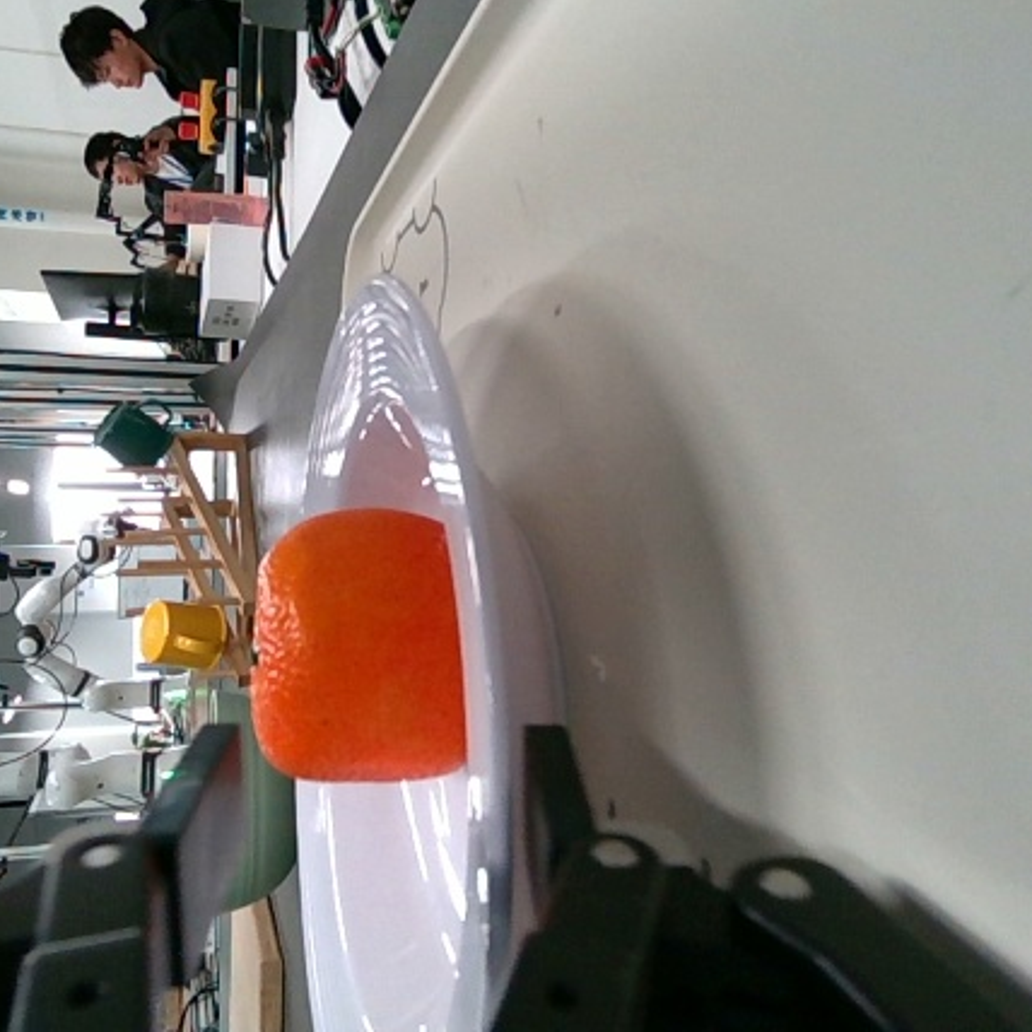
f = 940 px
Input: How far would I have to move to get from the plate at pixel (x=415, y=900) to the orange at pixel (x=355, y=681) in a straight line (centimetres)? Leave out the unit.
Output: 8.9
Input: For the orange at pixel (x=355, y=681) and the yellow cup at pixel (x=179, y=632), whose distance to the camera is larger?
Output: yellow cup
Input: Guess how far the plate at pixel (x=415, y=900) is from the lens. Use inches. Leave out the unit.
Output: 10.1
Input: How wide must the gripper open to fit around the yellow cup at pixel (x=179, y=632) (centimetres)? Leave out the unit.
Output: 6.3
